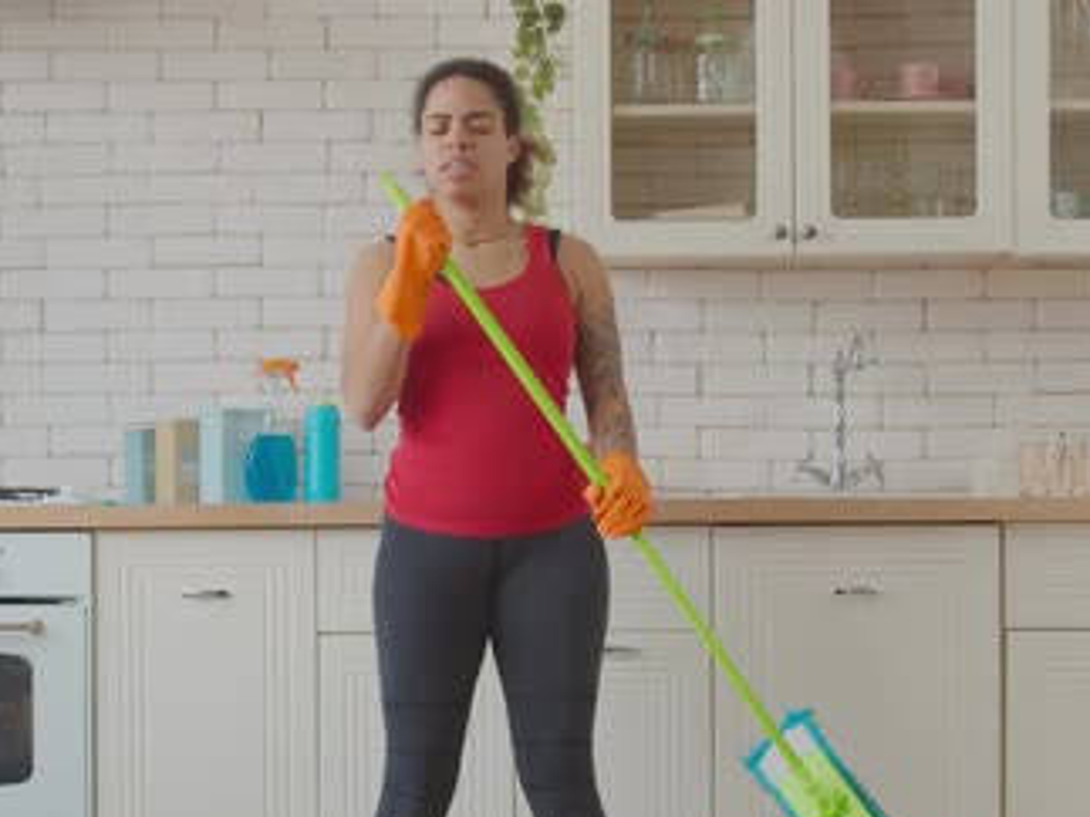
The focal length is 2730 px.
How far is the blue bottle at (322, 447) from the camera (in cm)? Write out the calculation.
Opposite edges: (322, 402), (321, 503)
Actual span ≈ 17.9 cm
Span in pixels = √((322 − 321)² + (503 − 402)²) = 101 px
Depth = focal length × actual span / span in pixels = 2730 × 17.9 / 101 = 483.8 cm
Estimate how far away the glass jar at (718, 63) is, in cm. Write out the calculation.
Opposite edges: (717, 30), (717, 104)
Actual span ≈ 12.9 cm
Span in pixels = 104 − 30 = 74 px
Depth = focal length × actual span / span in pixels = 2730 × 12.9 / 74 = 475.9 cm
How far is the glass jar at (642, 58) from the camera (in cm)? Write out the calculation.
Opposite edges: (642, 0), (648, 103)
Actual span ≈ 18.2 cm
Span in pixels = √((648 − 642)² + (103 − 0)²) = 103 px
Depth = focal length × actual span / span in pixels = 2730 × 18.2 / 103 = 482.4 cm
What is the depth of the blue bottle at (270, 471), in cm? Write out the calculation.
Opposite edges: (271, 430), (270, 503)
Actual span ≈ 12.7 cm
Span in pixels = √((271 − 270)² + (503 − 430)²) = 73 px
Depth = focal length × actual span / span in pixels = 2730 × 12.7 / 73 = 474.9 cm
